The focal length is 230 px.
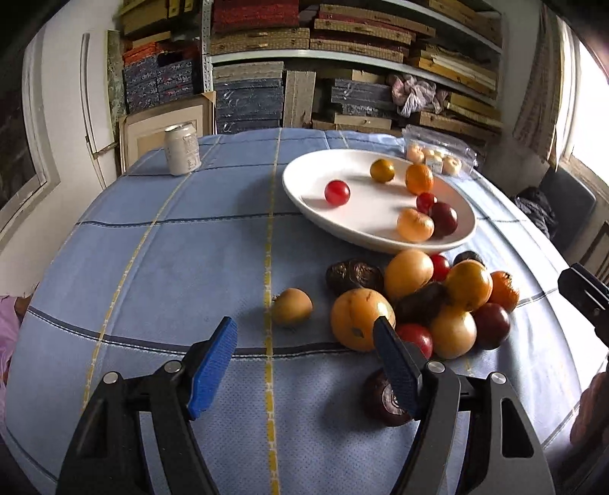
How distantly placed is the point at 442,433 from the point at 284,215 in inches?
10.16

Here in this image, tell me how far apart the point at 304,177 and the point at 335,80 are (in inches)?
44.72

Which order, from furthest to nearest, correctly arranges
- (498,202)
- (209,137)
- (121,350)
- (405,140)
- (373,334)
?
(209,137)
(405,140)
(498,202)
(121,350)
(373,334)

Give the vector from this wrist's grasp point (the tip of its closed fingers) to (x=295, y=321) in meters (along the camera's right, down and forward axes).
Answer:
(-0.007, 0.009, 0.028)

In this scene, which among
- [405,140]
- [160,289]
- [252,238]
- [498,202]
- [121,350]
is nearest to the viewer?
[121,350]

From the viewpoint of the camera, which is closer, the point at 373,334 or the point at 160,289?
the point at 373,334

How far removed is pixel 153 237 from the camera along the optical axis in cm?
23.7

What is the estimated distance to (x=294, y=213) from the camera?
277 millimetres

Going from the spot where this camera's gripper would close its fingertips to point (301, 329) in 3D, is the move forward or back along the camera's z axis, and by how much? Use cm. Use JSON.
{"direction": "forward", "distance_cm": 4.0}

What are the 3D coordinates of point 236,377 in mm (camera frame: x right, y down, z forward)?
(-47, 80, 140)

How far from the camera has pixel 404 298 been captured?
0.526 ft

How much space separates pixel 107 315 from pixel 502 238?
51.7 cm

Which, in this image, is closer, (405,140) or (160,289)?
(160,289)

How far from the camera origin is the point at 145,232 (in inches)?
9.61

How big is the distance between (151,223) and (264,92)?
117.6 cm

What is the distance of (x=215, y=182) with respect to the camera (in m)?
0.335

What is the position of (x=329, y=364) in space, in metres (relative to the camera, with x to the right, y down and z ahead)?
(0.017, 0.073, 0.151)

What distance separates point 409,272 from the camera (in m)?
0.166

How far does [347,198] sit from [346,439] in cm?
24.3

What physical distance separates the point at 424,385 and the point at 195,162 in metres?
0.438

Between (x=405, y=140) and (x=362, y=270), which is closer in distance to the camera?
(x=362, y=270)

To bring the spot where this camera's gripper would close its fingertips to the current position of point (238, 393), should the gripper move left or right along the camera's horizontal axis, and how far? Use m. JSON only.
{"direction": "left", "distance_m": 0.044}

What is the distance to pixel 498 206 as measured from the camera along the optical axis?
1.143 feet

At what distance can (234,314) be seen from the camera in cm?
17.7

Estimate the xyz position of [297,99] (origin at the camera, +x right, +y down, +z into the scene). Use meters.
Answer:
(-0.047, -0.903, 1.098)

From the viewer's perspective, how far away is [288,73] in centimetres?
98.4

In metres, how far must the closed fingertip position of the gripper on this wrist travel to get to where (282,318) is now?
0.032
